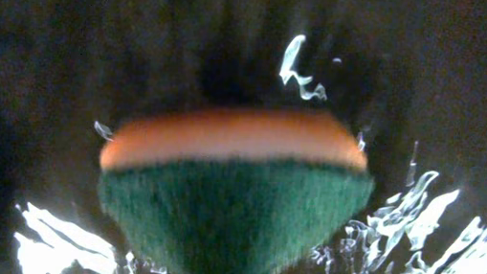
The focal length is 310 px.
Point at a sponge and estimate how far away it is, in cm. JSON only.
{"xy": [234, 218], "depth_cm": 7.7}
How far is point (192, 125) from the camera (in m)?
0.080
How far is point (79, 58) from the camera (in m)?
0.077
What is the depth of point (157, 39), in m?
0.075
